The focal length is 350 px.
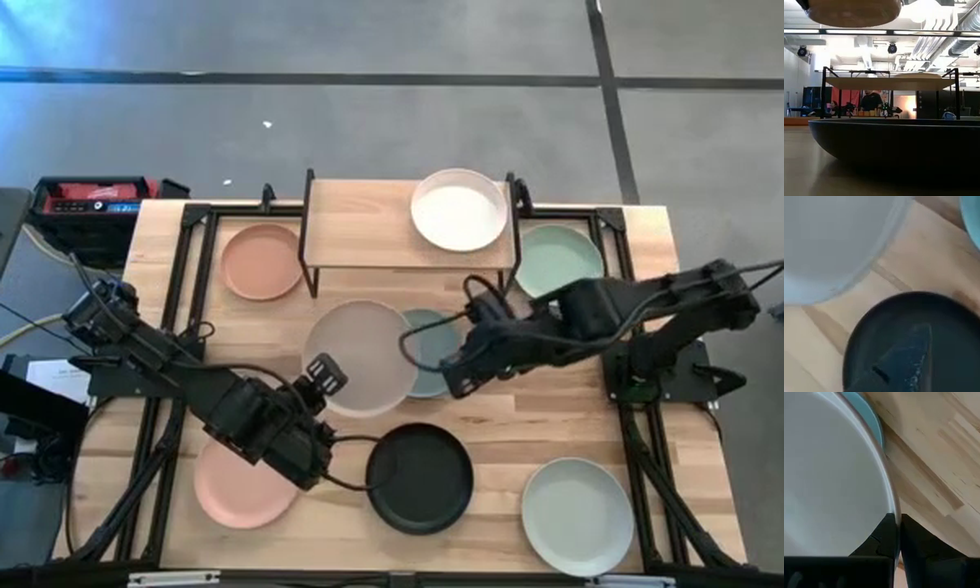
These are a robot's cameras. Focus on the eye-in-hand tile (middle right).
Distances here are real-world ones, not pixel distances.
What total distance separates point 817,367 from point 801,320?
6.7 cm

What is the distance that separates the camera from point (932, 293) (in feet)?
1.22

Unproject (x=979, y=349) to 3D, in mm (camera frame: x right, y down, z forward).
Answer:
(104, 59, 365)

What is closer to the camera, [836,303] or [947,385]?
[947,385]

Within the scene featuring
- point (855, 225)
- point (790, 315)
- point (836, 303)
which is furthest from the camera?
point (790, 315)

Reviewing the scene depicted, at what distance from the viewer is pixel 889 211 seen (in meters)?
0.17

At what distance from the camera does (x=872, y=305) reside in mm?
436

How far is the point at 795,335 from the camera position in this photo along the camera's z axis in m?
0.50

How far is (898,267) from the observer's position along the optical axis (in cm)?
41.8

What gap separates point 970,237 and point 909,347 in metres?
0.29

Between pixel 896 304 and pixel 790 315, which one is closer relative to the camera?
pixel 896 304

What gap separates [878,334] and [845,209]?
23.6cm

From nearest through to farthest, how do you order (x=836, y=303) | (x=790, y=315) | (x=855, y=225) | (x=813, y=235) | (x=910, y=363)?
(x=910, y=363), (x=855, y=225), (x=813, y=235), (x=836, y=303), (x=790, y=315)

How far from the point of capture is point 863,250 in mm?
192

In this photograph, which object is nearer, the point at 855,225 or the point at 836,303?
the point at 855,225

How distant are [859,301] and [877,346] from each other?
0.06 m

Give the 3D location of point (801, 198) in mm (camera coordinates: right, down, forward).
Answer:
(-49, -59, 222)

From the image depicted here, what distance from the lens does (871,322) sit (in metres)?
0.41

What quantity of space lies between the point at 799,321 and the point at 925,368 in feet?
1.41

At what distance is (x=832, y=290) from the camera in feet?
0.69

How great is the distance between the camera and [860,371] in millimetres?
425

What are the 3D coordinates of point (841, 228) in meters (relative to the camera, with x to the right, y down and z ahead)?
(-0.022, -0.037, 0.203)

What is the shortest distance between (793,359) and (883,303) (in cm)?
17.5
